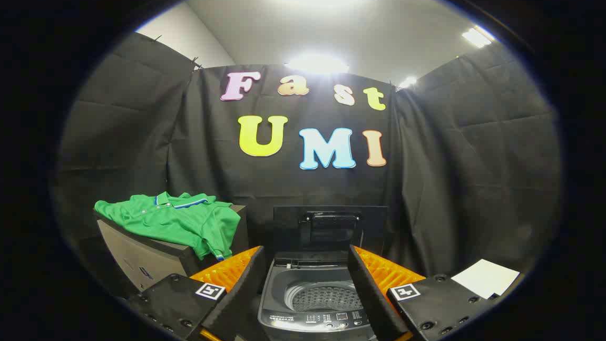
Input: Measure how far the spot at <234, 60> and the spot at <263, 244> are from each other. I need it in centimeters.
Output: 335.9
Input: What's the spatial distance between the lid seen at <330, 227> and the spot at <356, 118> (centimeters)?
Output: 101.6
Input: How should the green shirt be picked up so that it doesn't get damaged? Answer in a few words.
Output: Grip the fabric gently, without yanking.
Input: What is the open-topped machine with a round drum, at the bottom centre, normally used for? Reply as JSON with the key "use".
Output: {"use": "washing clothes"}
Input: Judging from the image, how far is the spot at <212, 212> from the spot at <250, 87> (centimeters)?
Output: 117.8
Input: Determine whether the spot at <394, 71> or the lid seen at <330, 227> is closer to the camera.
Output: lid seen at <330, 227>
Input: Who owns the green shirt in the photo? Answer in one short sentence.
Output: The photo can't tell us who owns the shirt.
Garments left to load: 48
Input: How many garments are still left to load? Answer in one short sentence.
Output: There are 48 garments left to load.
